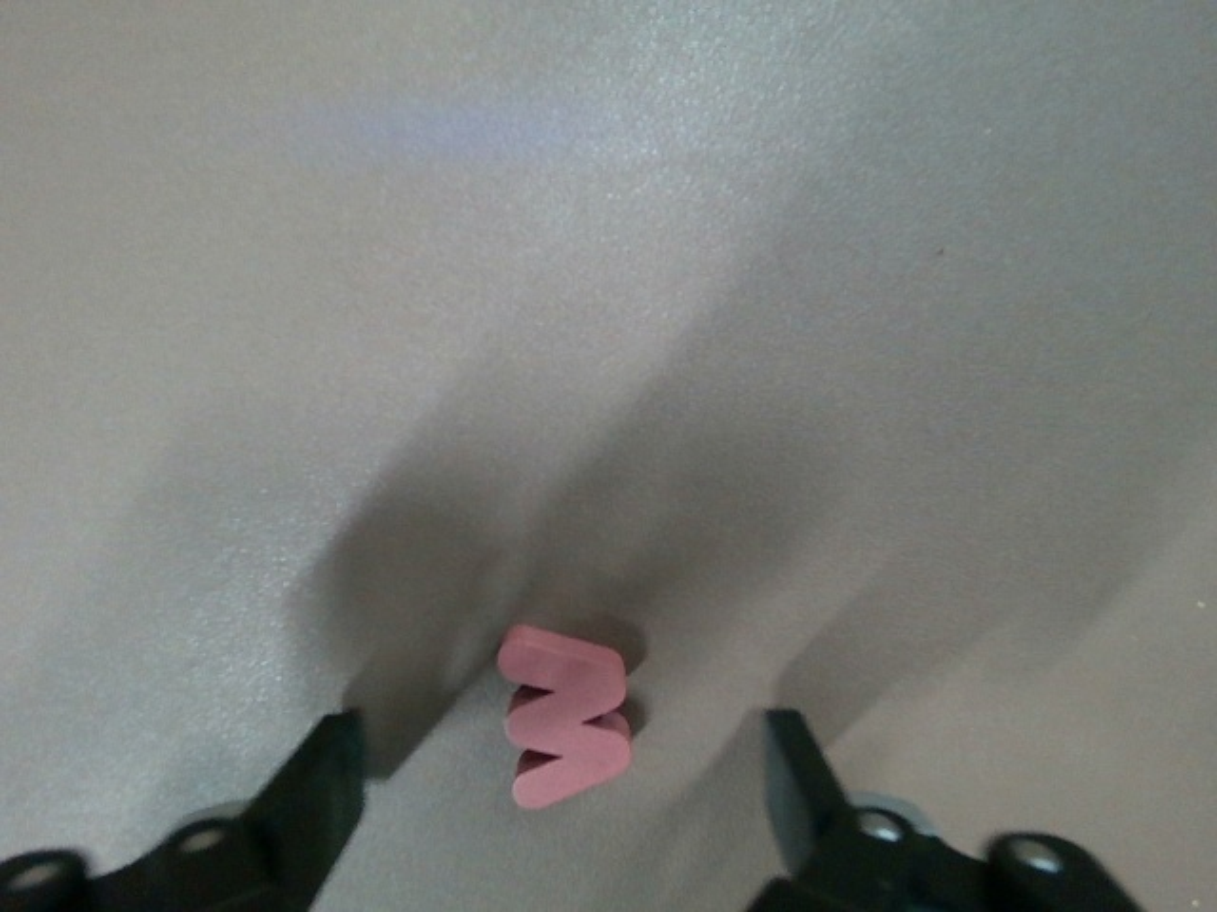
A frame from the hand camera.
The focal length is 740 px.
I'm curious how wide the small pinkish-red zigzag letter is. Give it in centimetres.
Around 2.2 centimetres
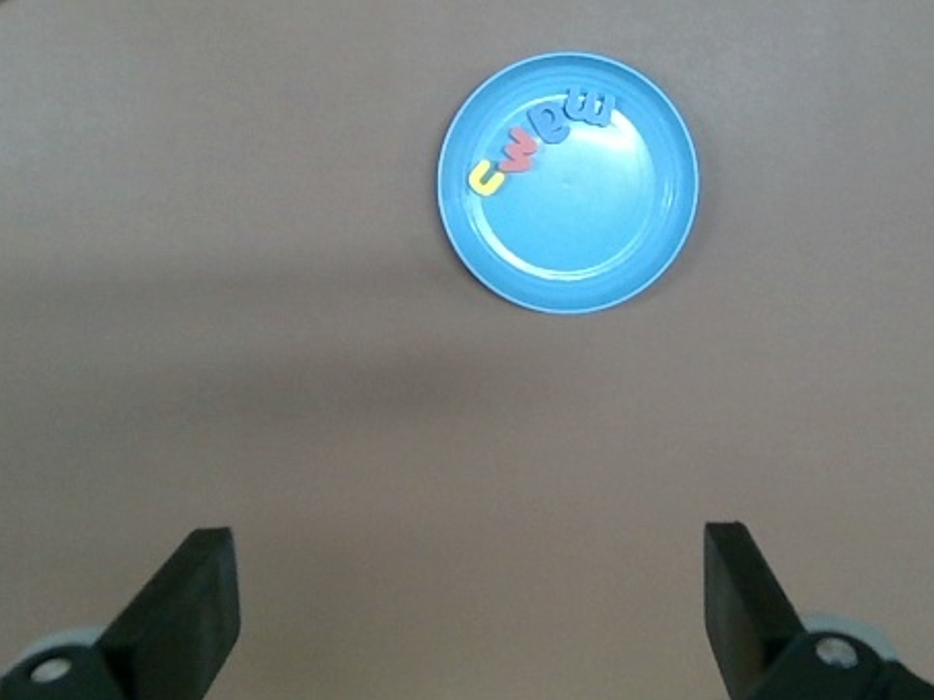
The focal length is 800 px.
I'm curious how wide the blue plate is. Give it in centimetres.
Around 19.6 centimetres
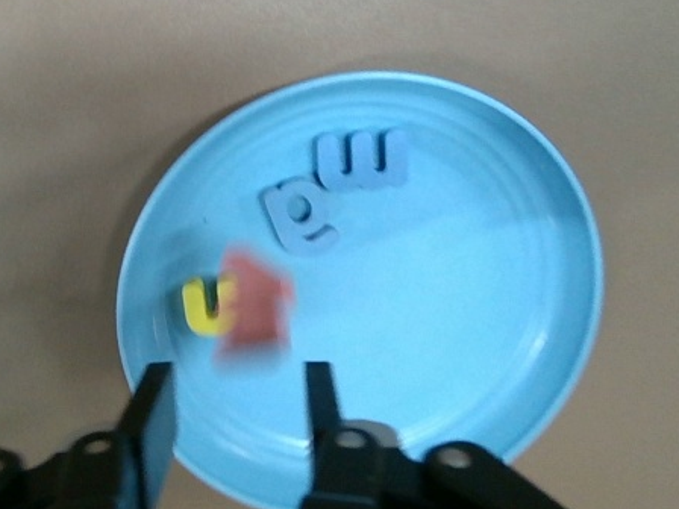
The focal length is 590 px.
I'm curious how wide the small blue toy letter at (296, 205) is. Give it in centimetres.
Around 2.3 centimetres
